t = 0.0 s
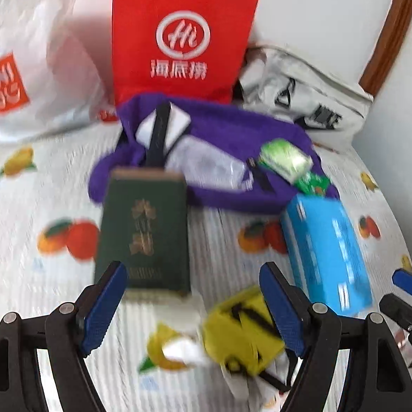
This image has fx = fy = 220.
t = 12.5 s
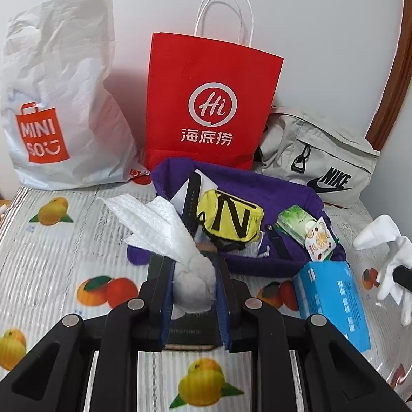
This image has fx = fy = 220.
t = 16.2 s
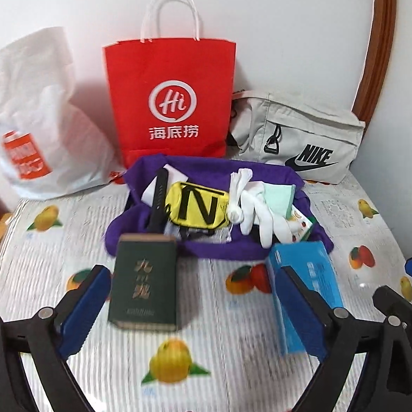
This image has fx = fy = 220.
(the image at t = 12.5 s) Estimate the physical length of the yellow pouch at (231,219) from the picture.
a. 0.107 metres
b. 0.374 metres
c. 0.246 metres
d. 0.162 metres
a
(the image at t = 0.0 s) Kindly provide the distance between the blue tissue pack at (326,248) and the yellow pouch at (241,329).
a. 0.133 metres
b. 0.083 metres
a
